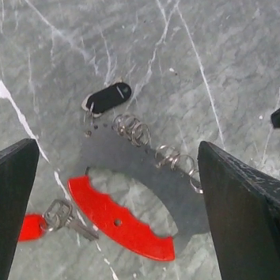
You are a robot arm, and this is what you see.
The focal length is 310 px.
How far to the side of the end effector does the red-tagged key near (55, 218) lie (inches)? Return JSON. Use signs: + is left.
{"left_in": 2.7}
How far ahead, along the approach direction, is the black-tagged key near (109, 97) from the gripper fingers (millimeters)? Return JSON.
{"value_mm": 136}
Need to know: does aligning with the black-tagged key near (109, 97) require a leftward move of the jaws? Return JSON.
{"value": true}
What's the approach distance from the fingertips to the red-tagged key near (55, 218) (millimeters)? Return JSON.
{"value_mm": 23}
